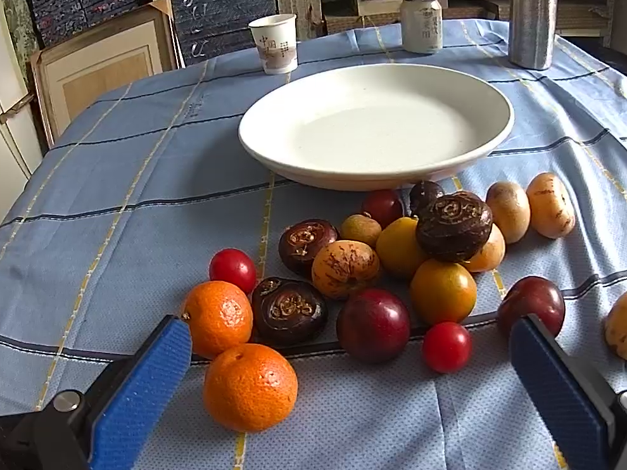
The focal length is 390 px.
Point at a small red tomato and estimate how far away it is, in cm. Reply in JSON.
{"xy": [446, 346], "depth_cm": 18.4}
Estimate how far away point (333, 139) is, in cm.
37.3
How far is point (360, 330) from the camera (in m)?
0.192
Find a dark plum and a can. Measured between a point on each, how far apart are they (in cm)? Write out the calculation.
Dark plum: at (373, 324), depth ≈ 19.1 cm
Can: at (420, 23), depth ≈ 54.0 cm
Offset across the image ≈ 35.6 cm
Depth offset = 54.0 - 19.1 = 34.9 cm
Distance = √(offset across the image² + depth offset²) = √(35.6² + 34.9²) = 49.9 cm
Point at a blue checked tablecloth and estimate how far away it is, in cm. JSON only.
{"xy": [102, 187], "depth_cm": 37.7}
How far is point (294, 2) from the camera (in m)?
1.296
